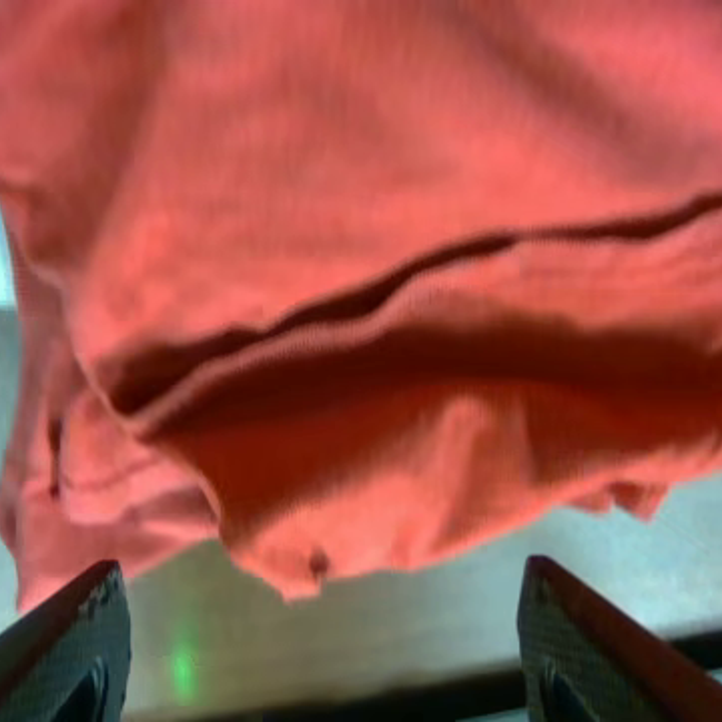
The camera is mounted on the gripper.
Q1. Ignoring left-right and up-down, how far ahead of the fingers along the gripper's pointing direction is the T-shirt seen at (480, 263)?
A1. Around 6.0 cm

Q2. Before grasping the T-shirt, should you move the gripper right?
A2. Yes

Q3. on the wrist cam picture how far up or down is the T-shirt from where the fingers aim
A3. Up 3.1 cm

